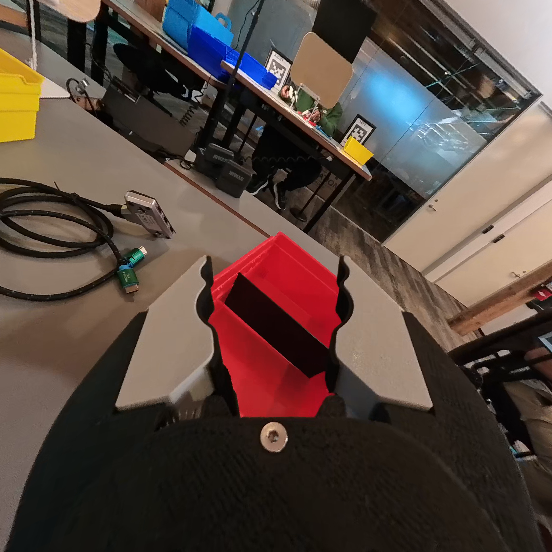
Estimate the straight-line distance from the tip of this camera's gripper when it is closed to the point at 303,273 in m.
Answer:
0.30

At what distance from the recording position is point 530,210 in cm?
330.2

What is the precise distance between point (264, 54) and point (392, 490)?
4328 millimetres

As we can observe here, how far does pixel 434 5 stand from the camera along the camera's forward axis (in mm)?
2571

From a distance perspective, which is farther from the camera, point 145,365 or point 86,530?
point 145,365

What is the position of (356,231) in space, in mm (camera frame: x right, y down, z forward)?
(1329, -740, 3831)

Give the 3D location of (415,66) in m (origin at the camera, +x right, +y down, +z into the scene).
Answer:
(1.733, -2.603, 2.875)

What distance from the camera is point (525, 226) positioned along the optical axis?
3.43 meters

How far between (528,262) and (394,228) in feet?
6.95

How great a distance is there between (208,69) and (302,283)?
1.90 metres

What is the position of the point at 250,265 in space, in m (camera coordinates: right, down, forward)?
(-0.041, -0.017, 0.376)

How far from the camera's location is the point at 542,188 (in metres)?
3.12

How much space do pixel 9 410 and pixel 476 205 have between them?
186.28 inches

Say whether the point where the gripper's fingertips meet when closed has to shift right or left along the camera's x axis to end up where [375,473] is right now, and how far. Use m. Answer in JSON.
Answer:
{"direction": "right", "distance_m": 0.020}

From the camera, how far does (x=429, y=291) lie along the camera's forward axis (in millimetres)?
3736

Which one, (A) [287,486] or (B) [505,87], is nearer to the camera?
(A) [287,486]

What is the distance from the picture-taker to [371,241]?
386.5 cm

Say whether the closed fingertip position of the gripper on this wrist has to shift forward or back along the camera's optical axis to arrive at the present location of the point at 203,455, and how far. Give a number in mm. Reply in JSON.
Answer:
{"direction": "back", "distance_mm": 106}

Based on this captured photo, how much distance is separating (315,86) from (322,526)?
1849 millimetres

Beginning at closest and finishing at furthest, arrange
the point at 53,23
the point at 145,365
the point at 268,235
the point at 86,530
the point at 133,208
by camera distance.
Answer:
the point at 86,530 < the point at 145,365 < the point at 133,208 < the point at 268,235 < the point at 53,23

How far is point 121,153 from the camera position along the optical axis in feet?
1.67

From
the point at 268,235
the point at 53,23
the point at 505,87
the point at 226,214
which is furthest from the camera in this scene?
the point at 505,87

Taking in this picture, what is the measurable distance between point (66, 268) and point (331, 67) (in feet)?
5.55

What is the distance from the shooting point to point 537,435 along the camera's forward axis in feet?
3.95

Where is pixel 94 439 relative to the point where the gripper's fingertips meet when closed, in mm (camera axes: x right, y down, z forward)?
(-41, 51, -100)

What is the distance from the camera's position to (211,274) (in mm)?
124
